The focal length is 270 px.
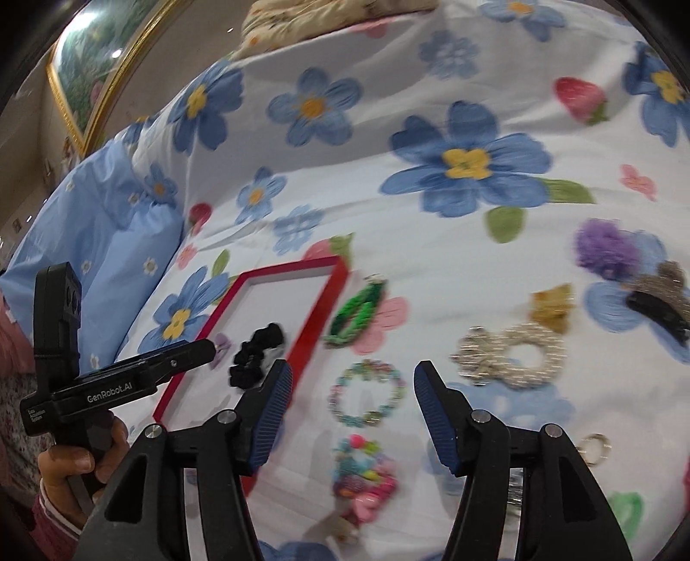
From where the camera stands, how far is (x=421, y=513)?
12.8 cm

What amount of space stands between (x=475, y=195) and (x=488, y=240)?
0.322 ft

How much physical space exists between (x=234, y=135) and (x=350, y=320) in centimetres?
48.6

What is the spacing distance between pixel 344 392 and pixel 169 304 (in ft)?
1.663

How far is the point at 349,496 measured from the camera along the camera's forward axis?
0.152 m

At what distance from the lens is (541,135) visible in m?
0.301

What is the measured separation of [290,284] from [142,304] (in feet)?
1.703

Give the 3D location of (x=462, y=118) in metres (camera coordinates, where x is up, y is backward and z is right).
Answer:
(0.307, -0.353, 0.193)

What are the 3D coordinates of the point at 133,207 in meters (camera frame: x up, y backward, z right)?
(0.300, -0.636, -0.735)

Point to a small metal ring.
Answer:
(595, 445)

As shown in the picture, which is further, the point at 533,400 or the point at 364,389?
the point at 364,389

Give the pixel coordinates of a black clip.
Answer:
[658,311]

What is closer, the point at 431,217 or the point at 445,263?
the point at 445,263

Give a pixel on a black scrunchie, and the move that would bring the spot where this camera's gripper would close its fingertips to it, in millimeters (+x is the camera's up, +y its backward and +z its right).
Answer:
[257, 350], offset (-23, -148, -104)

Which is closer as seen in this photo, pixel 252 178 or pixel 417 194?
pixel 417 194

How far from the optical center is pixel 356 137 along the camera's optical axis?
42.3cm

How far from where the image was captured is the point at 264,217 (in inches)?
19.74

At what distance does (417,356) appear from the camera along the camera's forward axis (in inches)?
8.54

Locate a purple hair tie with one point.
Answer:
(222, 345)

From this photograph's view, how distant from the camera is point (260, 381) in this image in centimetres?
27.4

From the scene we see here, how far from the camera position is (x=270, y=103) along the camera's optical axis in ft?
1.321

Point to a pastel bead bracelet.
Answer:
[367,395]

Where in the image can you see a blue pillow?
(99,233)
